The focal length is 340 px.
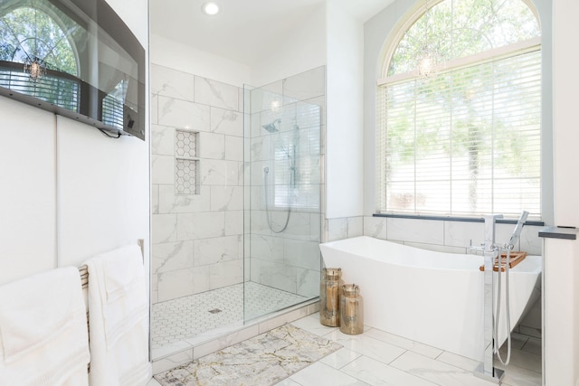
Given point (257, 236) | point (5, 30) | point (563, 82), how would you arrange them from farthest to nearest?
point (257, 236) → point (563, 82) → point (5, 30)

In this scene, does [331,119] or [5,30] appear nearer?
[5,30]

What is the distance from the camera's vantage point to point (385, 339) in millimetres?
2695

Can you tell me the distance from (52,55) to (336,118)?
274 cm

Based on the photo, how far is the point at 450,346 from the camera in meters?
2.48

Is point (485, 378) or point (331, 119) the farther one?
point (331, 119)

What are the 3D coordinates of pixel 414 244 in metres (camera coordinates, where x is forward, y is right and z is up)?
(3.50, 1.31, -0.54)

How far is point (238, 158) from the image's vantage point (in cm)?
423

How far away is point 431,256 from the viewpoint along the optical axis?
10.6 ft

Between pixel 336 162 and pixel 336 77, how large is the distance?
890 mm

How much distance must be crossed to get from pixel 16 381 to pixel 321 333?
2.24m

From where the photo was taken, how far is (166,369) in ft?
7.25

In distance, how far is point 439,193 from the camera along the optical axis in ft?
11.2

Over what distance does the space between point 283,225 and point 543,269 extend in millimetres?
1997

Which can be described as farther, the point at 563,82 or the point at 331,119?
the point at 331,119

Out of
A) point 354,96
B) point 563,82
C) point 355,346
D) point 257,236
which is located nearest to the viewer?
point 563,82

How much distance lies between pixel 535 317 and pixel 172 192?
355cm

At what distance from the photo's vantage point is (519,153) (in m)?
2.92

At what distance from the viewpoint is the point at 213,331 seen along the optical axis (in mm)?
2660

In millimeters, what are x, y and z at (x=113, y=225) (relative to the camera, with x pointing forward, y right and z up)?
(1746, -914, -169)

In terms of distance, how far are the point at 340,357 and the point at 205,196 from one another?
2.31 m

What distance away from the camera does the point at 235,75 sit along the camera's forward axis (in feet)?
13.7

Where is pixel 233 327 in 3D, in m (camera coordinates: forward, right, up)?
(2.71, -0.45, -1.09)
